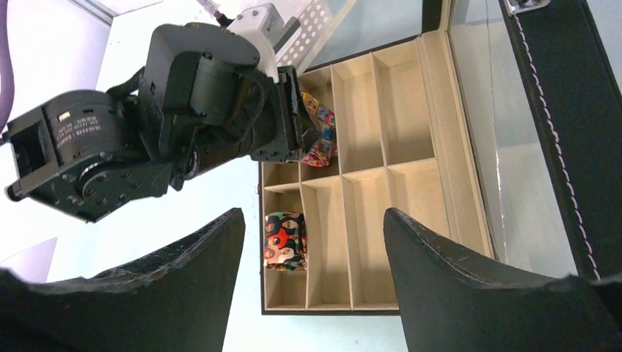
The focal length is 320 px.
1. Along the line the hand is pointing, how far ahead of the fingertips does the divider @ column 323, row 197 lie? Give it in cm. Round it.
about 18 cm
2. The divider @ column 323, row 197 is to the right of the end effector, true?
yes
